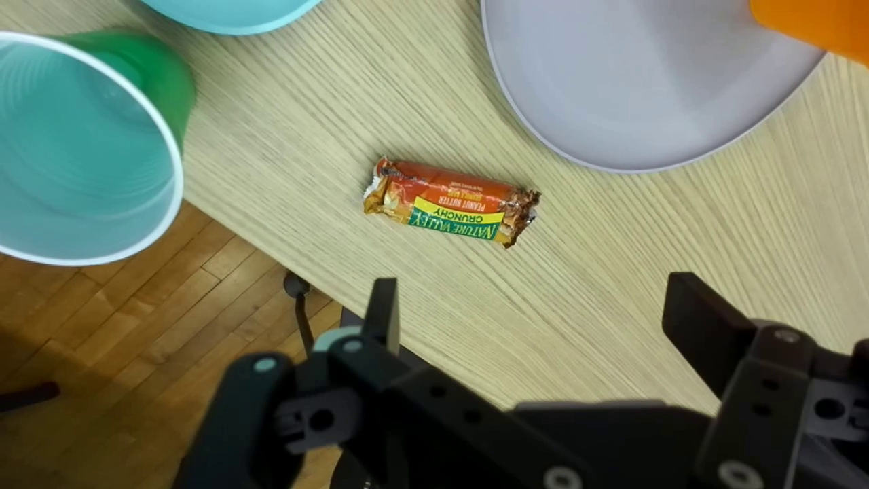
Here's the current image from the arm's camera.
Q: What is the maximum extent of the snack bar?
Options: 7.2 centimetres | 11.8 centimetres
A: 11.8 centimetres
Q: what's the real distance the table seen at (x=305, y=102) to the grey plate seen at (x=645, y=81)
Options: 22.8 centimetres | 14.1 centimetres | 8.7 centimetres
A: 22.8 centimetres
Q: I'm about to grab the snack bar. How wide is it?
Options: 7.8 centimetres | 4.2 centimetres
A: 4.2 centimetres
